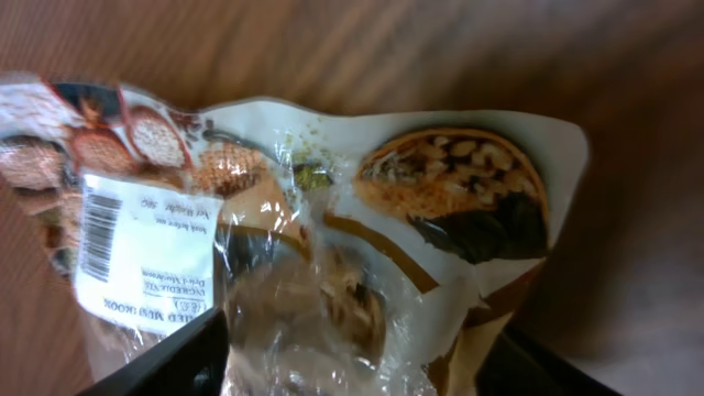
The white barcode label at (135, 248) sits 12.0 centimetres from the camera.
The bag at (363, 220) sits 8.8 centimetres from the camera.
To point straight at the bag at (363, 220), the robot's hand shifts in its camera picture up.
